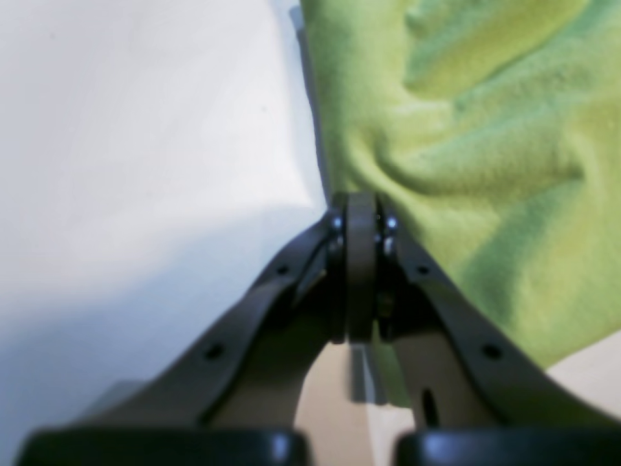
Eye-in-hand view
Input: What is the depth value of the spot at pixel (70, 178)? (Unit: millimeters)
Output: 121 millimeters
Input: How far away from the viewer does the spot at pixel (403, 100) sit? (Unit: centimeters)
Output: 13.1 centimeters
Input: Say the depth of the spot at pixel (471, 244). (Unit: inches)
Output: 5.1 inches
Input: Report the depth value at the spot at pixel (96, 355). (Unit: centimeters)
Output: 11.7 centimeters
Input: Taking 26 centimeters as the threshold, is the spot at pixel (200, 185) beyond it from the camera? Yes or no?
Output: no
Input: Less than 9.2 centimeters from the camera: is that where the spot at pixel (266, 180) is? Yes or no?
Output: no
